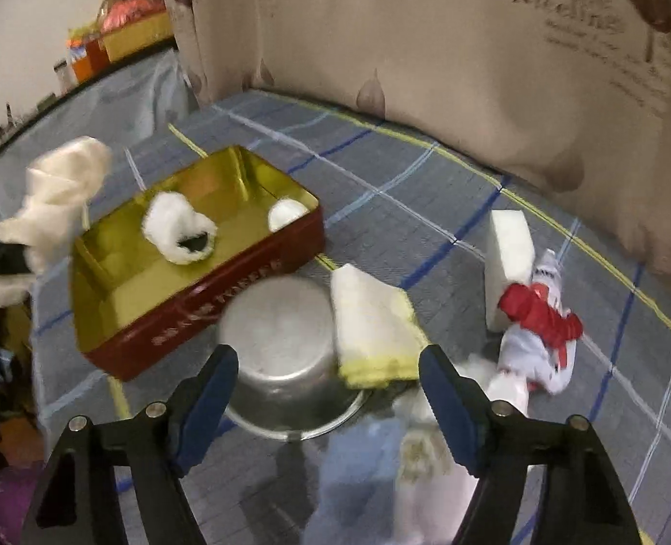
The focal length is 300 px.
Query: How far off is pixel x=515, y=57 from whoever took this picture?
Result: 8.0 in
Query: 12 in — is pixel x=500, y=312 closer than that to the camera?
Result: yep
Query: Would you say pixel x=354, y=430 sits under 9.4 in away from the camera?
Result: yep
